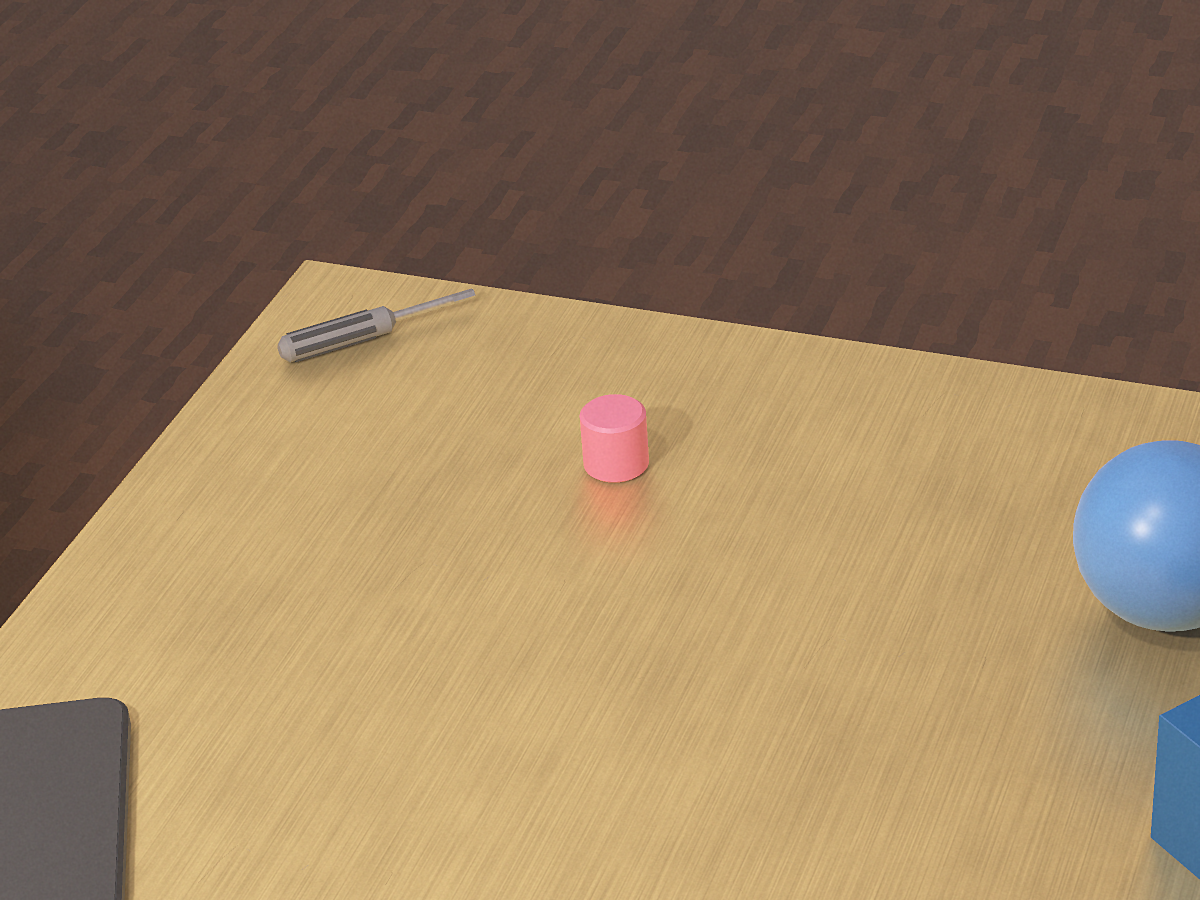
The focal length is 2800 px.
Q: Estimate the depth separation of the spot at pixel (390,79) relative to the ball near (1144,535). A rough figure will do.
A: Depth difference is 189cm.
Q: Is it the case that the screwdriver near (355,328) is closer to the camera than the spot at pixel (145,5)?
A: yep
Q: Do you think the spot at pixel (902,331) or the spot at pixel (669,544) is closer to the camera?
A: I'd say the spot at pixel (669,544).
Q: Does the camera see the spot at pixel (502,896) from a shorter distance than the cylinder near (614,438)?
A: yep
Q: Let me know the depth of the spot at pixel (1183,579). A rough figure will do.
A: Approximately 95cm.
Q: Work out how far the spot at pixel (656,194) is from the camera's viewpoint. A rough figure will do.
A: Roughly 262cm.
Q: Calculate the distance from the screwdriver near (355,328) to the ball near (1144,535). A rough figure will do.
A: Roughly 37cm.
